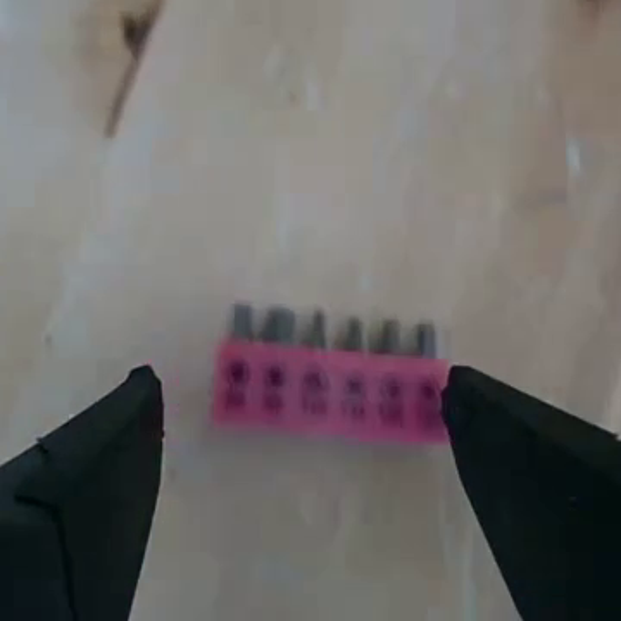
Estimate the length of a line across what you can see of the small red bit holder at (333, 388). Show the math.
Real size ≈ 2.5 cm
Edges: (327, 433), (339, 325)
Apparent size = √((339 - 327)² + (433 - 325)²) = 109 px
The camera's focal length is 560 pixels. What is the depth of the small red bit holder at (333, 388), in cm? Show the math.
Distance from the camera = focal length × real size / apparent size = 560 × 2.5 / 109 = 12.8 cm
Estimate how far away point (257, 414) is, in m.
0.12
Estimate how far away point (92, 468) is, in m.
0.07
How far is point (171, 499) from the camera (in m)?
0.12
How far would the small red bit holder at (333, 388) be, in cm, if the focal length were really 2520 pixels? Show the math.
Distance from the camera = focal length × real size / apparent size = 2520 × 2.5 / 109 = 57.8 cm
